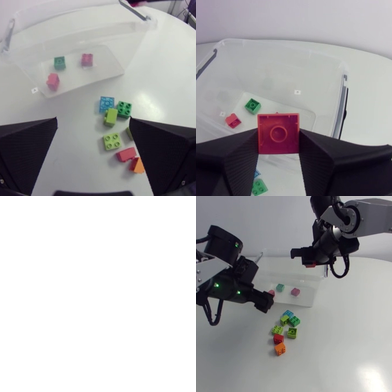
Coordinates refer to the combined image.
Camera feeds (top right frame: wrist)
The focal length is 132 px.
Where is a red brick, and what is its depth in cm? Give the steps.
Location: (278, 129)
Edge pixels: (278, 113), (278, 153)
Size in pixels = 153 - 113 = 40 px
True size: about 3.2 cm
Distance from the camera = focal length * true size / size in pixels = 132 * 3.2 / 40 = 10.6 cm
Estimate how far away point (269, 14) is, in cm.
45.6
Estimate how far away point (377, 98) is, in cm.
34.5
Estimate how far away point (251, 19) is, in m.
0.487
